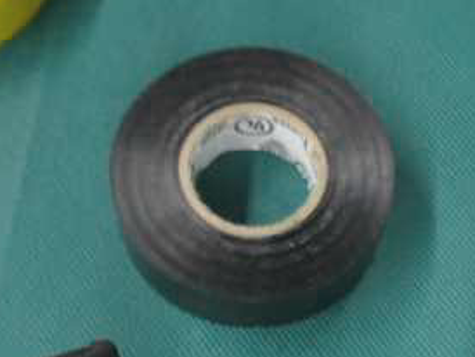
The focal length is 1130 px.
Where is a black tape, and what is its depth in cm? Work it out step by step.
Position in the image: (231, 278)
Endpoints: (113, 186), (392, 186)
Apparent size = 392 - 113 = 279 px
Actual size ≈ 6.8 cm
Depth = focal length * actual size / apparent size = 1130 * 6.8 / 279 = 27.5 cm
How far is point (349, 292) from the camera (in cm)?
28.6
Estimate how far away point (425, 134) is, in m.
0.30
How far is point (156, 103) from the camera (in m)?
0.28
